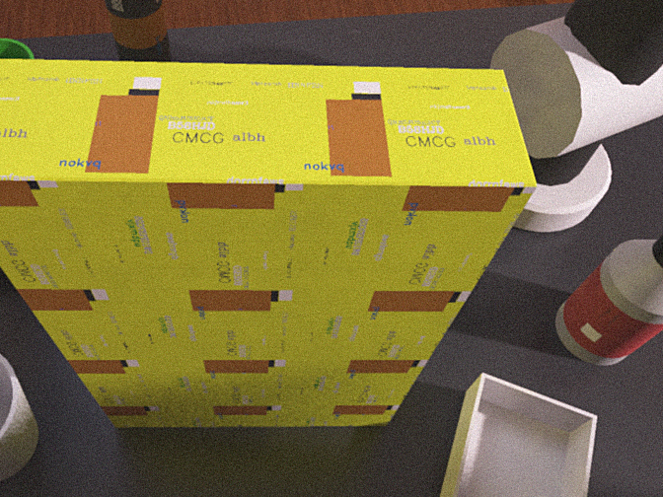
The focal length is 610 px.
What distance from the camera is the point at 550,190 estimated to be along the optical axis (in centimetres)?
53.8

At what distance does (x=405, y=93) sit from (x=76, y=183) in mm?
121

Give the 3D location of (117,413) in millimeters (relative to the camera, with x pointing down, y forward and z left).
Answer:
(111, 399, 143)

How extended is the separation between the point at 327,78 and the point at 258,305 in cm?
10.5

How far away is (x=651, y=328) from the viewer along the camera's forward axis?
435 mm

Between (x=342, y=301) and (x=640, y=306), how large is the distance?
0.810ft

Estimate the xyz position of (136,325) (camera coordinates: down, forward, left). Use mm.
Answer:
(37, 285, 93)

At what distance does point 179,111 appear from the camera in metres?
0.211

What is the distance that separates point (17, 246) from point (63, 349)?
10.1 centimetres

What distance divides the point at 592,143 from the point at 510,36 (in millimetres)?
110

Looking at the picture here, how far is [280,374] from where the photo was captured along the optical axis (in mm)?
349

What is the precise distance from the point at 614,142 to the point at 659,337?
21.2 centimetres

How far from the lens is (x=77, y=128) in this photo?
0.664ft

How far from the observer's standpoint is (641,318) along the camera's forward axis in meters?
0.426

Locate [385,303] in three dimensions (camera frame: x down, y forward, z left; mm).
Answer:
(25, 278, -24)

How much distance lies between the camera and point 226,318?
0.928ft

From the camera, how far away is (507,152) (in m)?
0.215

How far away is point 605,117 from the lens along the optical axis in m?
0.447
